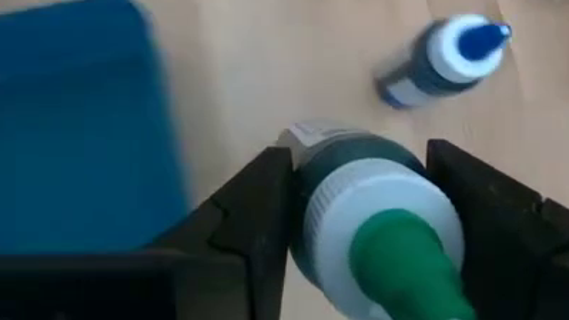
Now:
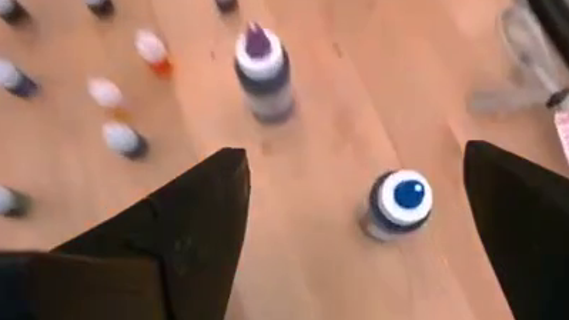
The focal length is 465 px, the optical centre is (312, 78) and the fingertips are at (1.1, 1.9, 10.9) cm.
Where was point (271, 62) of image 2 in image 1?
out of view
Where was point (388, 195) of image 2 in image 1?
[449, 41]
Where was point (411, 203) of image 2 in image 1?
[477, 54]
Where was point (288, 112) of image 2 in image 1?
out of view
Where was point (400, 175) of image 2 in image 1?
[469, 20]
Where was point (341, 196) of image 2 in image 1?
[359, 51]
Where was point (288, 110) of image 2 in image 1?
out of view
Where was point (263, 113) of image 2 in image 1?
out of view
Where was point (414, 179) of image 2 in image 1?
[490, 25]
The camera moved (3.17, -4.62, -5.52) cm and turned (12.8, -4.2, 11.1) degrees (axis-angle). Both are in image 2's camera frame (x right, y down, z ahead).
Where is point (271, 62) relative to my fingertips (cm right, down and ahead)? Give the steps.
In image 1: out of view, so can't triangulate
Estimated depth ≈ 27.5 cm
Right of the camera = (x - centre x) · depth / focal length = (271 - 312) · 27.5 / 465 = -2.4 cm
Down from the camera = (y - centre y) · depth / focal length = (62 - 78) · 27.5 / 465 = -0.9 cm
From the fingertips = (right, down, depth) - fingertips = (-2.4, -0.9, 27.5) - (1.1, 1.9, 10.9) = (-3.5, -2.8, 16.6) cm
Between the fingers? no
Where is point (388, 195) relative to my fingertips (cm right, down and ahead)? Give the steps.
In image 1: (449, 41)
Lens distortion: small
Corrected for the turn = (449, 41) rotated by (-12.8, 4.2, -11.1) degrees = (487, 115)
Parallax in x = 487 - 388 = 99 px
Pixels from centre = 487 - 312 = 175 px
Depth = (focal length · move right - pixels from centre · move ahead) / parallax = (465 · 3.17 - 175 · (-5.52)) / 99 = (1474.05 - (-966)) / 99 = 2440.05 / 99 = 24.6 cm
Right of the camera = (x - centre x) · depth / focal length = (388 - 312) · 24.6 / 465 = 4.0 cm
Down from the camera = (y - centre y) · depth / focal length = (195 - 78) · 24.6 / 465 = 6.2 cm
From the fingertips = (right, down, depth) - fingertips = (4.0, 6.2, 24.6) - (1.1, 1.9, 10.9) = (2.9, 4.3, 13.7) cm
Between the fingers? no
